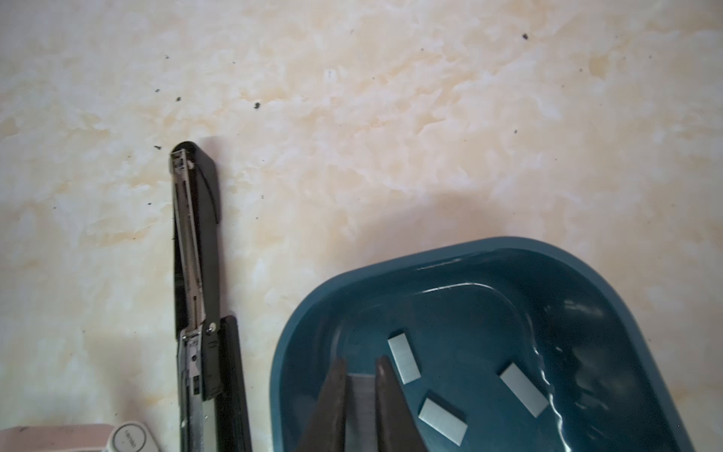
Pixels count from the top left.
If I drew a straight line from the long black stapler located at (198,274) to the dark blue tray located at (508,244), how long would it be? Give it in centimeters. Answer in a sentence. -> The direct distance between the long black stapler located at (198,274) and the dark blue tray located at (508,244) works out to 20.0 centimeters.
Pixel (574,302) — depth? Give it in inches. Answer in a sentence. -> Pixel (574,302) appears at a camera distance of 4.9 inches.
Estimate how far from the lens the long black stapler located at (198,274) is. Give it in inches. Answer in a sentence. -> The estimated depth of the long black stapler located at (198,274) from the camera is 7.3 inches.
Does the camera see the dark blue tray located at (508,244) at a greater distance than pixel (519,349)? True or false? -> False.
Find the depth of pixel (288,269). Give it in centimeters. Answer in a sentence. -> The range from the camera to pixel (288,269) is 20.2 centimeters.
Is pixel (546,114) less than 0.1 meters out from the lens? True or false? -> False.
